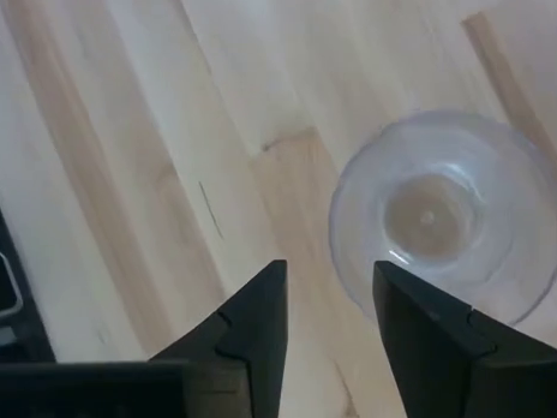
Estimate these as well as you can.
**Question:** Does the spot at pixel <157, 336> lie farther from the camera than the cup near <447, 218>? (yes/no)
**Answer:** yes

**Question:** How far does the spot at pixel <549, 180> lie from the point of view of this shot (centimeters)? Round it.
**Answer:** 18 centimeters

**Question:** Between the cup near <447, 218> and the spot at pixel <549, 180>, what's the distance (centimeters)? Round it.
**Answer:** 5 centimeters

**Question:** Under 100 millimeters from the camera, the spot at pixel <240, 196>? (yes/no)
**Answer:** no

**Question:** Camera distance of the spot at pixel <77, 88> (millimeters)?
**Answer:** 267 millimeters

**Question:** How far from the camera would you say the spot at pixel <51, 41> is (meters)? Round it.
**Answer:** 0.27 meters

